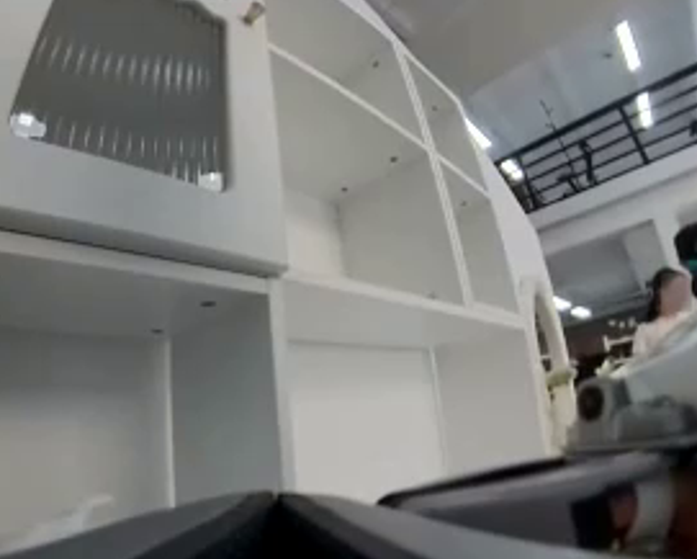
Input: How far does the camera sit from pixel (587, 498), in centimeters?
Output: 10.8 centimeters
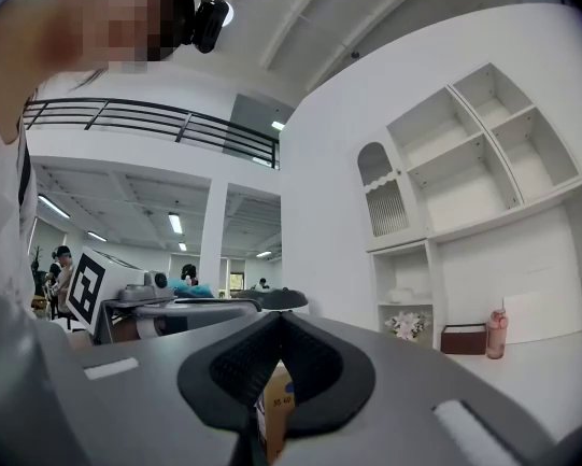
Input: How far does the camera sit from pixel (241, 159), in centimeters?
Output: 208.9 centimeters
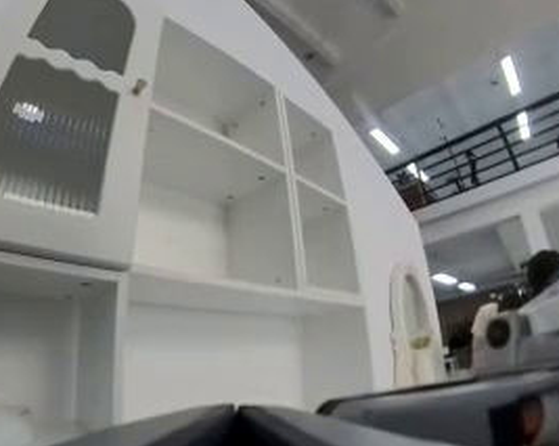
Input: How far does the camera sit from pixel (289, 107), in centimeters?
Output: 100.0 centimeters
